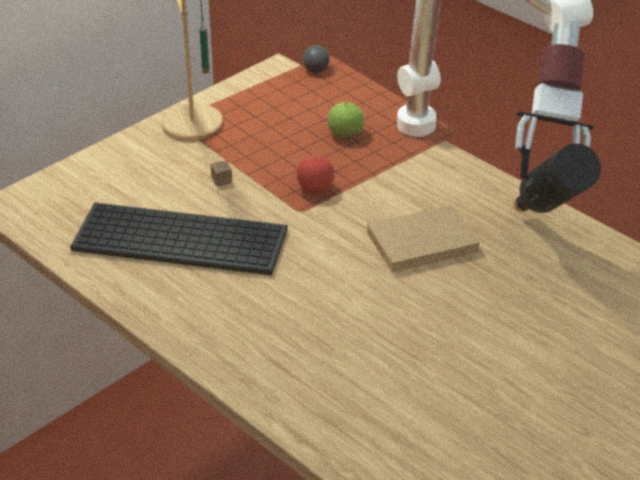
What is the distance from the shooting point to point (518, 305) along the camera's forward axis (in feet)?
7.118

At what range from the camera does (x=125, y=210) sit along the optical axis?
2353mm

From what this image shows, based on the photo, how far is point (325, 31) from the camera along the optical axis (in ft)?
15.402

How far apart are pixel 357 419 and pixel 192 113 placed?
2.798 feet

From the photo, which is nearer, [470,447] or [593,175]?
[470,447]

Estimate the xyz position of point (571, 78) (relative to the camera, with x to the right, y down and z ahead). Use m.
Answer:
(0.421, -0.270, 2.200)

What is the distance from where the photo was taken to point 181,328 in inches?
83.73

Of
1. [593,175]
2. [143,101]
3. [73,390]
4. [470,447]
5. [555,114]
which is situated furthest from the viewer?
[73,390]

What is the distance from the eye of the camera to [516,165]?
4.040m

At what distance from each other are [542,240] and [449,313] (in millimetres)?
262

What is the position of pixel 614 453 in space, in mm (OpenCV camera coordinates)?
(429, 311, 1913)

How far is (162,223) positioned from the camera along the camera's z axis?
232.2 centimetres

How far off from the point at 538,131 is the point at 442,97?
0.355 metres

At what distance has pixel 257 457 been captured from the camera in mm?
3102

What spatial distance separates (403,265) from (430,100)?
216.9cm

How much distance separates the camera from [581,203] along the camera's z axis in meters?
3.886

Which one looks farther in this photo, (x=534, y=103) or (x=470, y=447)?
(x=534, y=103)
